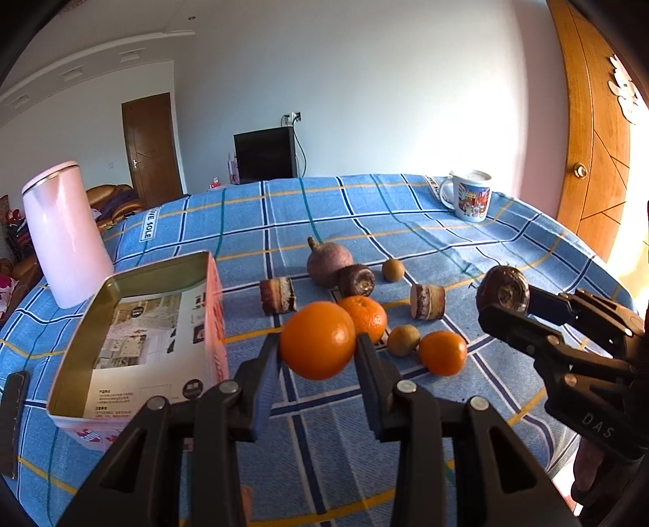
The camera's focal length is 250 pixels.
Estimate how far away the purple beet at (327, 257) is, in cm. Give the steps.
Physical size ≈ 4.6 cm
Edge pixels: (321, 285), (332, 242)
Size in the image = √((332 − 321)² + (285 − 242)²) = 44 px
Depth = focal length × physical size ÷ size in the image = 250 × 4.6 ÷ 44 = 26.1 cm
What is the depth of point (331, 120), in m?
1.371
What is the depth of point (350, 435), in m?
0.132
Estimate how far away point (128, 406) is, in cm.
13.7
